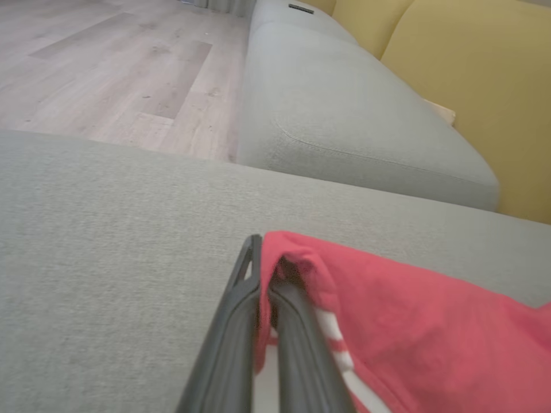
Between the point at (136, 20) and the point at (435, 46), the more distant from the lens is the point at (136, 20).
Depth-wise, of the point at (26, 303) and the point at (138, 136), the nearer is the point at (26, 303).
How much farther the point at (102, 26) is than the point at (62, 394) from the camera: 158.5 cm.
The vector from the point at (136, 20) to the point at (26, 303) has a length of 247.3 cm.
The point at (119, 61) is at a depth of 137.4 cm.
Measured in 3D, the distance from the point at (119, 61) to the point at (102, 26) is 61.2 cm.
Going straight from the point at (435, 46) to the point at (138, 136) covers 108.7 cm.
